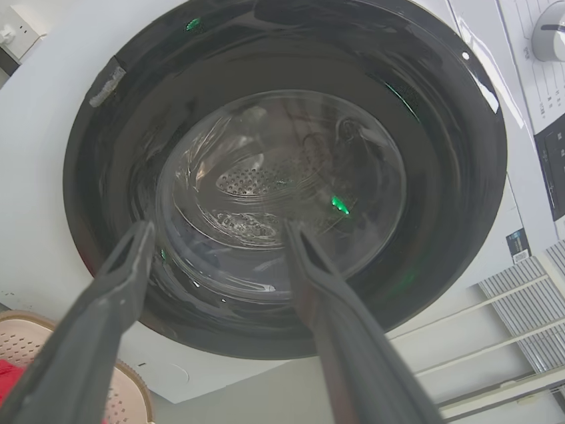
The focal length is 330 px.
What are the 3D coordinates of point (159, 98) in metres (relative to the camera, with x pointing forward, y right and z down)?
(0.305, -0.119, -0.112)

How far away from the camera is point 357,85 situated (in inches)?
13.19

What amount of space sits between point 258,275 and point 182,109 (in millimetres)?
286

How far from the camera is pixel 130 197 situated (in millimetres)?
362

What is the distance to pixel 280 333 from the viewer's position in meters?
0.504

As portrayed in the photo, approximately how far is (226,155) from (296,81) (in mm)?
129

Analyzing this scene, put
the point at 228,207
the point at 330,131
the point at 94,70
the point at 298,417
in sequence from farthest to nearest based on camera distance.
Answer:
the point at 298,417 > the point at 228,207 > the point at 330,131 > the point at 94,70

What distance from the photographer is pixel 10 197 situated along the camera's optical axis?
1.206 ft

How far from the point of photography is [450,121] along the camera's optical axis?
0.358 meters

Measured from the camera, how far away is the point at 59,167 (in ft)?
1.158

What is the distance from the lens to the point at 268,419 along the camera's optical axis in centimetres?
99.5

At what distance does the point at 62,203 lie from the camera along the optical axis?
0.380 m

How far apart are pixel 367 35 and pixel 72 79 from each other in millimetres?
290

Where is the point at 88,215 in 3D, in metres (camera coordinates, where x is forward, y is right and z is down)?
(0.358, -0.229, 0.004)

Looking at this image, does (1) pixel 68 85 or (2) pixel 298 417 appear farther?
(2) pixel 298 417

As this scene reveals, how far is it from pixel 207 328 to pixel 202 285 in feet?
0.232

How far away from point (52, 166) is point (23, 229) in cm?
12.1

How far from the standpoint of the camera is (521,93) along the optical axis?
1.341 ft

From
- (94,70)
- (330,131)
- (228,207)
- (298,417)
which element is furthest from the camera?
(298,417)

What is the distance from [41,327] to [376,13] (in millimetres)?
543

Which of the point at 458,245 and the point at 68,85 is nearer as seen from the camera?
the point at 68,85

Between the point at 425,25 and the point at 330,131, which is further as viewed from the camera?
the point at 330,131

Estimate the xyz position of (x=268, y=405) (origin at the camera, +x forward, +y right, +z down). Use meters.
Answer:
(1.025, -0.045, 0.604)
